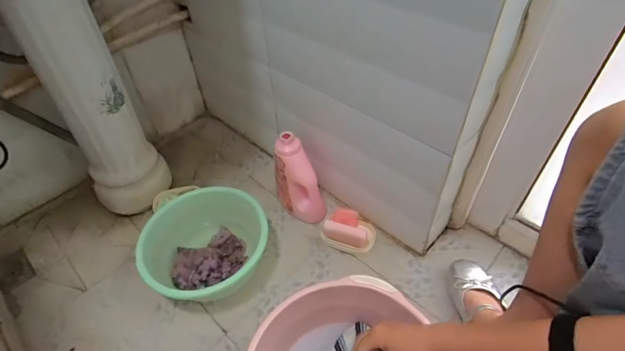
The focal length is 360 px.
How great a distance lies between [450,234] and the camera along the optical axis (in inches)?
33.26

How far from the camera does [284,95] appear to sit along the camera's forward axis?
85.9cm

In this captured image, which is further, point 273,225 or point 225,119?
point 225,119

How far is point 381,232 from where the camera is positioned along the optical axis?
85.4cm

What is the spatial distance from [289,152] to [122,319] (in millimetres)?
488

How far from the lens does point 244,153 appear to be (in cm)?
111.3

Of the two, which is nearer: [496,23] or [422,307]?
[496,23]

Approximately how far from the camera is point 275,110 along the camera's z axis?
3.033ft

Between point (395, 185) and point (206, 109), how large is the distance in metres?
0.792

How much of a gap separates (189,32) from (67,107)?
439 mm

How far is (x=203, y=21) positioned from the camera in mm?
979

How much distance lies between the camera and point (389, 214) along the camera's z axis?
2.630 feet

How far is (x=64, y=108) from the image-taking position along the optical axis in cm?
73.2

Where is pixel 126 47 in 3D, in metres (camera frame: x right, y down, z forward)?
(-0.510, -0.350, 0.983)

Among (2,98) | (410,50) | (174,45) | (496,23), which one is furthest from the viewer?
(174,45)

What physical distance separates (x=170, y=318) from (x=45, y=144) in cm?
55.9

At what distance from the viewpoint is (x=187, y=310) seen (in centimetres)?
74.3

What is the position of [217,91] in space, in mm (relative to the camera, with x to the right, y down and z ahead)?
(-300, -264, 1132)

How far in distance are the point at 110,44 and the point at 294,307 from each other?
0.841 metres

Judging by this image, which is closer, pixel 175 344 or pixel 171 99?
pixel 175 344

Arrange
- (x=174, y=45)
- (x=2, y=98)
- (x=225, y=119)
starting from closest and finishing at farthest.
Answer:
(x=2, y=98), (x=174, y=45), (x=225, y=119)

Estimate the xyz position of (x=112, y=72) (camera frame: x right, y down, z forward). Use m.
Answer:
(-0.410, -0.213, 0.738)

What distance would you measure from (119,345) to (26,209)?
53.0 centimetres
